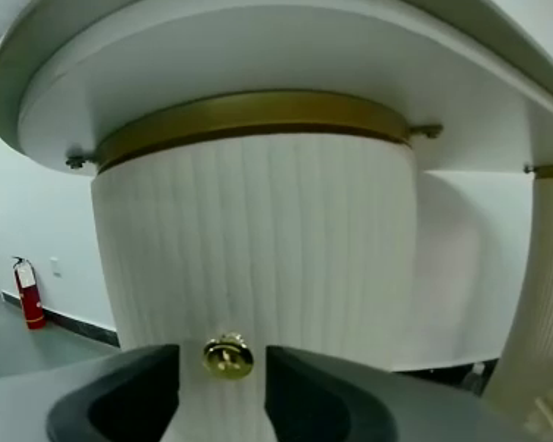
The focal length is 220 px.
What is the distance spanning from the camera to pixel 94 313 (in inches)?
31.43

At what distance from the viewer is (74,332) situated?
2.705ft

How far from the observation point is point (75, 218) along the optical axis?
74.1 cm

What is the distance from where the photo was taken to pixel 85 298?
0.794 m

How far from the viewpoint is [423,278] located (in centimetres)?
61.2

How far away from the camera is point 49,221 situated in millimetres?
765

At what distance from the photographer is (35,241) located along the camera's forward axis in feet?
2.608

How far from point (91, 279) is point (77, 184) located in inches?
18.04

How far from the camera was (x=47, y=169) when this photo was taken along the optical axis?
729 millimetres

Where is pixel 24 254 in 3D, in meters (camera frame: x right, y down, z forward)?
(-1.582, 0.201, 0.824)

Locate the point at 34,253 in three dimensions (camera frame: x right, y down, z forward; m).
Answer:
(-1.409, 0.179, 0.807)

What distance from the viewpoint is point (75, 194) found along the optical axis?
72.6cm

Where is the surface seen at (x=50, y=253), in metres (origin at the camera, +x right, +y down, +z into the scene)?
(-1.194, 0.164, 0.787)
